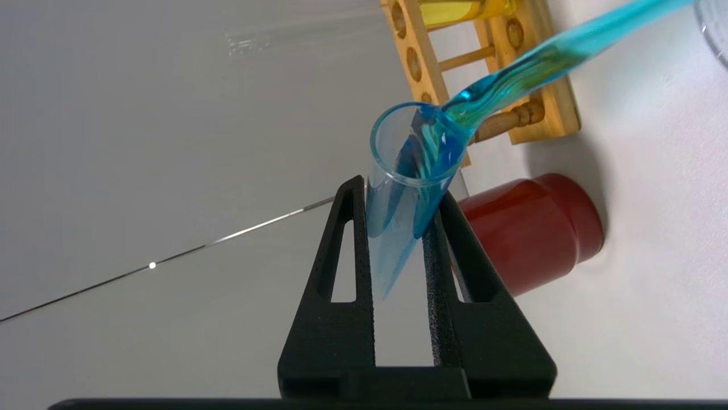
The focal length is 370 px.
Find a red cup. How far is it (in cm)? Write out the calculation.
Pixel: (532, 217)
Edge pixels: (516, 180), (558, 276)
Apparent span = √((558 − 516)² + (276 − 180)²) = 105 px
Physical span ≈ 7.3 cm
Depth = focal length × physical span ÷ apparent span = 370 × 7.3 ÷ 105 = 25.7 cm
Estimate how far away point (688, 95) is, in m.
0.167
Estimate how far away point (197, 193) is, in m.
0.416
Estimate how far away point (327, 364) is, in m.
0.069
